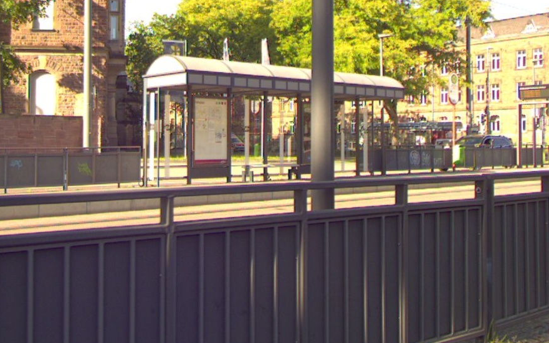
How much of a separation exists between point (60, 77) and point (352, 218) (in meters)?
24.9

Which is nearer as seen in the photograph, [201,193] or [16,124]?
[201,193]

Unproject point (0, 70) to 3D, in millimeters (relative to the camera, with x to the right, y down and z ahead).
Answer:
(-12791, -4526, 26887)

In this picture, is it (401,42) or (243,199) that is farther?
(401,42)

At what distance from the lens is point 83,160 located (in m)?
14.1

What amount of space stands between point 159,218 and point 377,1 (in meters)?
30.2

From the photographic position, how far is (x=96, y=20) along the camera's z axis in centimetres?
3202

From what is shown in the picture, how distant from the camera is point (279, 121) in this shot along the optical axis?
1868cm

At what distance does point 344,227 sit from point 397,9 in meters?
34.2

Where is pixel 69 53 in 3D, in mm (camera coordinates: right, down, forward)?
(-11116, -6103, 31740)

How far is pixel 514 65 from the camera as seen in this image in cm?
8123

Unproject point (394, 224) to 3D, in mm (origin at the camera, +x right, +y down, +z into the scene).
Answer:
(1919, 815, 10684)

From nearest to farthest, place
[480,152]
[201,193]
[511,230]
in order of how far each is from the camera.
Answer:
[511,230]
[201,193]
[480,152]

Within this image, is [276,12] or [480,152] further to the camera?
[276,12]

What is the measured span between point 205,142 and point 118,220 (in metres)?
6.69

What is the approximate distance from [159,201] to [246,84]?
4762 mm

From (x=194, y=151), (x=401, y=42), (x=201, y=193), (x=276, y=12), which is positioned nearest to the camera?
(x=201, y=193)

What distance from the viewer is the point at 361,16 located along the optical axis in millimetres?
38871

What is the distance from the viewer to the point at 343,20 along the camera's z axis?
39.0m

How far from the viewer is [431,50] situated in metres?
41.8

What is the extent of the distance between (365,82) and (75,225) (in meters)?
11.2

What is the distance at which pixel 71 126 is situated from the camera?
963 inches

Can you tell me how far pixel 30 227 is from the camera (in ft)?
30.5
